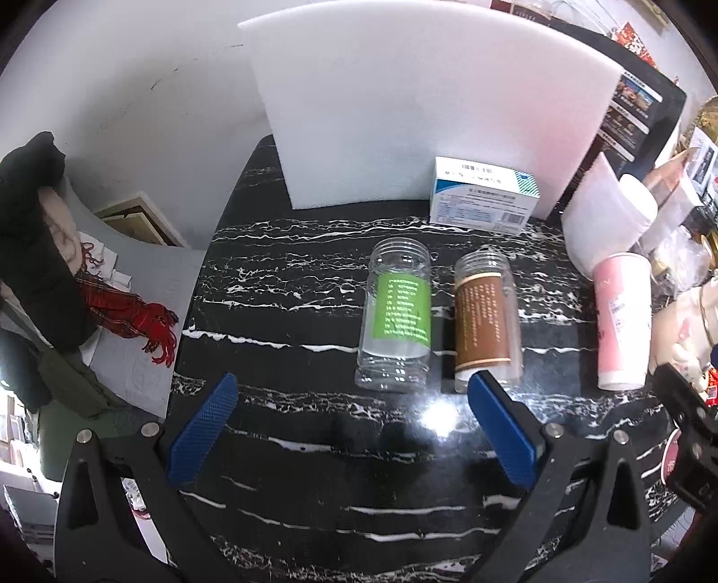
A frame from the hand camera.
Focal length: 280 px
Question: Could you estimate how far point (x=278, y=144) is from the camera?
a. 6.2in
b. 10.8in
Answer: b.

Question: How much more depth does point (x=351, y=243) have than point (x=356, y=52)?
a. 5.8in
b. 12.2in
Answer: a.

Question: Report the point-to-point distance between point (x=475, y=458) and point (x=308, y=94).
a. 14.9in
b. 29.3in
c. 57.5in
Answer: a.

Question: Tell me the distance between point (x=278, y=144) and point (x=356, y=52).
a. 2.9in
b. 5.5in
Answer: b.

Question: What's the camera's distance to point (x=407, y=520)?
a. 7.0in
b. 13.4in
Answer: a.

Question: I need to know which is nearer the camera, point (x=276, y=202) or point (x=475, y=458).
a. point (x=276, y=202)
b. point (x=475, y=458)
Answer: b.

Question: Does point (x=308, y=94) sit beyond the 4in mark from the camera?
a. Yes
b. No
Answer: a.

Question: Point (x=276, y=202) to point (x=407, y=520), how far?
a. 23.0in
b. 8.0in
c. 16.2in
d. 11.4in
Answer: c.

